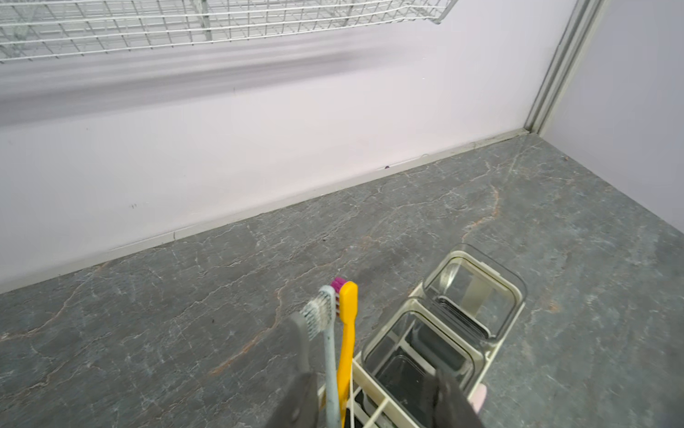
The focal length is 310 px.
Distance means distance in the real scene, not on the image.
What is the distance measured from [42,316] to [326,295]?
381 millimetres

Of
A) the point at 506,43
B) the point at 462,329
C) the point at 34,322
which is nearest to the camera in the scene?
the point at 462,329

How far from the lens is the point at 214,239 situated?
448 millimetres

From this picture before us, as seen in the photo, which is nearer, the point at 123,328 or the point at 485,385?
the point at 485,385

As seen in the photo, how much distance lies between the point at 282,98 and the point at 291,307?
260 mm

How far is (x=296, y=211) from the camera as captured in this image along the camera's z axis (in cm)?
48.6

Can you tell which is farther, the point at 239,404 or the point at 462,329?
the point at 239,404

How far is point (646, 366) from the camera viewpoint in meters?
0.320

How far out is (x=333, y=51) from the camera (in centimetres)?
42.4

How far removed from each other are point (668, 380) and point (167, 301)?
1.881 feet

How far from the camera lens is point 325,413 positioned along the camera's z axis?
0.203 metres

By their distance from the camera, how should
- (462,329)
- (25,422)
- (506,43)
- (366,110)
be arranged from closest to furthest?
(462,329) < (25,422) < (366,110) < (506,43)

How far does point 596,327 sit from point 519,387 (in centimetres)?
13.9

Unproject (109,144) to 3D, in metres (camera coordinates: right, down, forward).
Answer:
(-0.266, -0.075, 0.381)

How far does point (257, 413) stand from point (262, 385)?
2.4 centimetres

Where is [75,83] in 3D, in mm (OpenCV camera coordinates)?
(-268, -124, 338)

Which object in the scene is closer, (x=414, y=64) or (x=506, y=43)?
(x=414, y=64)

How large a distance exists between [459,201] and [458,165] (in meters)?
0.098

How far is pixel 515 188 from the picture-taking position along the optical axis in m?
0.526

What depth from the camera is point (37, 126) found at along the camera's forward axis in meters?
0.346

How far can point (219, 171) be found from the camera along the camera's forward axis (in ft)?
1.496

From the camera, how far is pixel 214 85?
39.1 cm

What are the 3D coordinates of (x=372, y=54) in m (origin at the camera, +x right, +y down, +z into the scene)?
(0.046, -0.216, 0.447)
